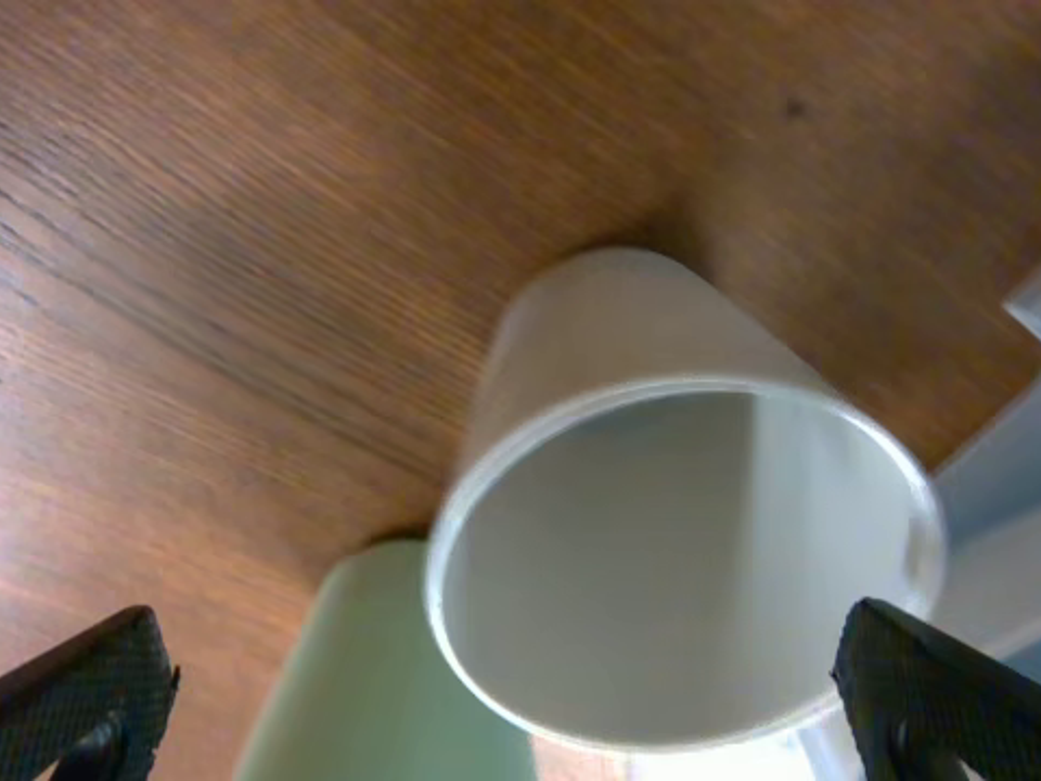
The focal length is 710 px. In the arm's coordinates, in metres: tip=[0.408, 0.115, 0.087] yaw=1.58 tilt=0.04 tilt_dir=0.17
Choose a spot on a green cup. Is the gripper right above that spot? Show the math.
Green cup: at (371, 714)
Going straight down, the gripper lands at: (507, 353)
Gap right in the picture ~ -0.030 m
Gap up in the picture ~ -0.058 m
Picture right, in the arm's axes = (cos(yaw), sin(yaw)) = (cos(1.58), sin(1.58)) = (-0.009, 1.000)
Picture up, in the arm's axes = (-sin(yaw), cos(yaw)) = (-1.000, -0.009)
Move = gap right * picture right + gap up * picture up = -0.030 * (-0.009, 1.000) + (-0.058) * (-1.000, -0.009) = (0.058, -0.029) m
Target = tip + move = (0.408, 0.115) + (0.058, -0.029) = (0.466, 0.086) m
Length of the move = sqrt(0.058**2 + (-0.029)**2) = 0.065 m
Lined up (within 0.02 m)? 0.065 >= 0.02, so no
